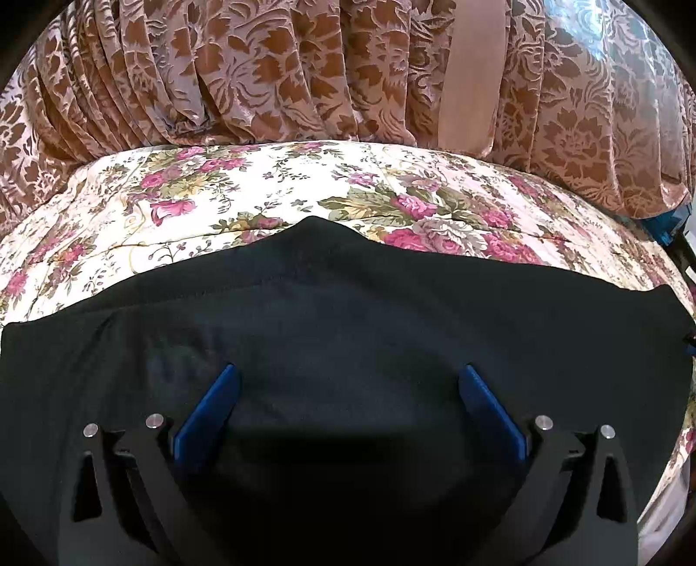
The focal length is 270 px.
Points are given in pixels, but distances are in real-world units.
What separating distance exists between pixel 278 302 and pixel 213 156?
0.329 meters

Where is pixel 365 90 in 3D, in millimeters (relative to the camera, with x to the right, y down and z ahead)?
(31, -344, 363)

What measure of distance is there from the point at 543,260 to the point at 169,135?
58.1 cm

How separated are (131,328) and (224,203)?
15.9 centimetres

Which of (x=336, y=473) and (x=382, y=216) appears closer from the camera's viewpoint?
(x=336, y=473)

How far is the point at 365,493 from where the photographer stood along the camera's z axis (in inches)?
3.21

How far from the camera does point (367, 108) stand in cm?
39.5

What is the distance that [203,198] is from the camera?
0.244 m

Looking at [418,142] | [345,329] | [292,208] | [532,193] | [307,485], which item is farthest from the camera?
[418,142]

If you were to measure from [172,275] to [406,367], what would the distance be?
15.1 cm

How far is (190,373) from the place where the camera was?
0.110 meters

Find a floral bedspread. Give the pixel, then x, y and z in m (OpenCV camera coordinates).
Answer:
(262,195), at (-0.084, -0.096, 0.245)

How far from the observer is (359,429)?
101 millimetres

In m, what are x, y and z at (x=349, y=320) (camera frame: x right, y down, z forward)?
(0.001, 0.015, 0.134)

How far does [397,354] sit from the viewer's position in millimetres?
124

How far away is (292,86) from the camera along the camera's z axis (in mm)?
336

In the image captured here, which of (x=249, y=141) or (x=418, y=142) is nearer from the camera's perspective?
(x=249, y=141)

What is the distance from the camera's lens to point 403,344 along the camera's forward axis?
0.419ft
